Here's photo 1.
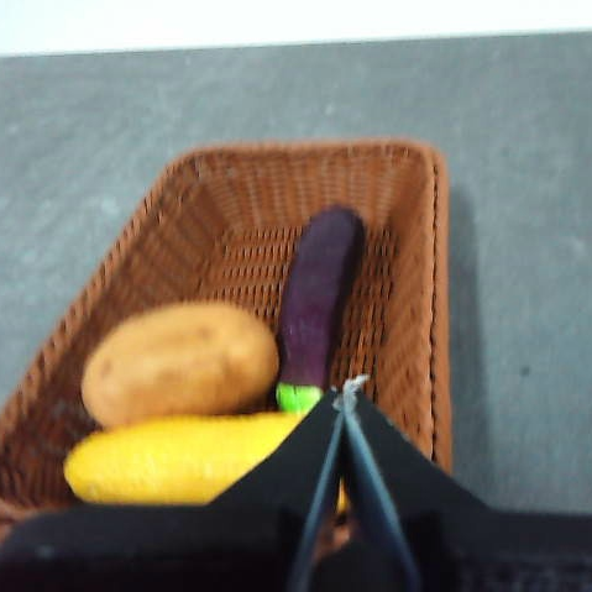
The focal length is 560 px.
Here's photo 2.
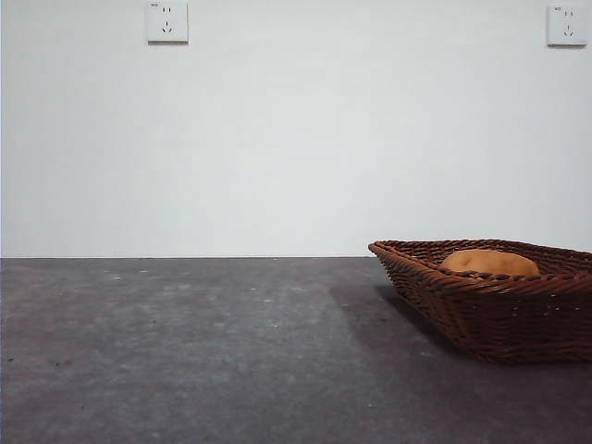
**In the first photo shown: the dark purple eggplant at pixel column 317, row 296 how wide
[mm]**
37mm

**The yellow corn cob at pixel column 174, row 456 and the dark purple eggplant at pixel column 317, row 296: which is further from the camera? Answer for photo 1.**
the dark purple eggplant

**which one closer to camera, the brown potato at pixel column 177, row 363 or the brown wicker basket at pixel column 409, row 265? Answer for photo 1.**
the brown potato

